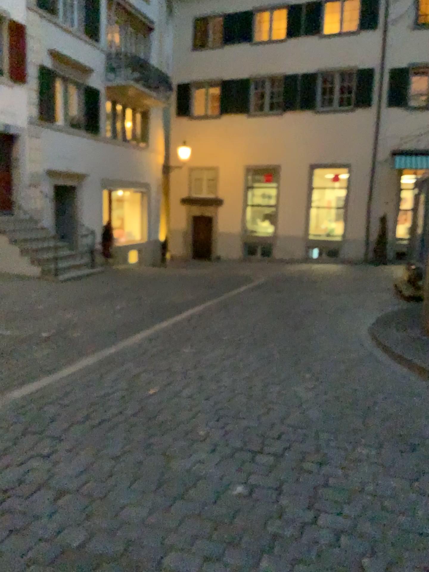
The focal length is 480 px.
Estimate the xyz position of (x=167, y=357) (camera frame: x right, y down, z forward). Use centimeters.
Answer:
(-46, 78, 483)

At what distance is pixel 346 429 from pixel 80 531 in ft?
6.19

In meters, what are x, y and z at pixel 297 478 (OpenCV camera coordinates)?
(0.45, 1.07, 2.61)

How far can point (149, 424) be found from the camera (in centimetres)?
322

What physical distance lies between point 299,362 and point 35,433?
2633 mm

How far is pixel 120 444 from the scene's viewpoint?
9.58 feet

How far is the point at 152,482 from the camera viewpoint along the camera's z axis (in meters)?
2.51

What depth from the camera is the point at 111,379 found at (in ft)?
13.4

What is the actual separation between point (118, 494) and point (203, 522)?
18.8 inches

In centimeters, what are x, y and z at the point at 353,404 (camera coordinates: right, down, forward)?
(107, 96, 372)

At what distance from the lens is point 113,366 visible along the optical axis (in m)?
4.47

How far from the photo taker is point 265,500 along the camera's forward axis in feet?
7.82

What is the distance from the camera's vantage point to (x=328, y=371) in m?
4.53

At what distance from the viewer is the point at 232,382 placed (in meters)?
4.14

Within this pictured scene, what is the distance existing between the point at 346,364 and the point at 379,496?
2342 mm

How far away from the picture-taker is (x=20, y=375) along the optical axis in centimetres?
409

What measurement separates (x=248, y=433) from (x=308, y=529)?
999mm
